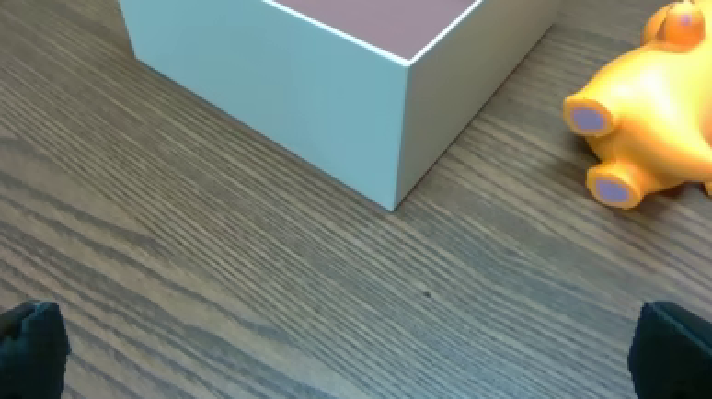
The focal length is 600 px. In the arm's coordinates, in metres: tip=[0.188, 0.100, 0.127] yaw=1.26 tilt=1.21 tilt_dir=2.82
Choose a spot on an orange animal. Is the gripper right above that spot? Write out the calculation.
Orange animal: pixel (676, 105)
Going straight down, the gripper lands: below the image
Error right in the image ≈ 0.143 m
Error up in the image ≈ 0.143 m
Image right, in the arm's axes = (cos(yaw), sin(yaw)) = (cos(1.26), sin(1.26)) = (0.306, 0.952)
Image up, in the arm's axes = (-sin(yaw), cos(yaw)) = (-0.952, 0.306)
Move = error right · image right + error up · image up = 0.143 · (0.306, 0.952) + 0.143 · (-0.952, 0.306) = (-0.092, 0.180) m
New position = tip + move = (0.188, 0.100) + (-0.092, 0.180) = (0.096, 0.280) m
Distance to move = √((-0.092)² + 0.180²) = 0.202 m
Lined up (within 0.02 m)? 0.202 ≥ 0.02, so no
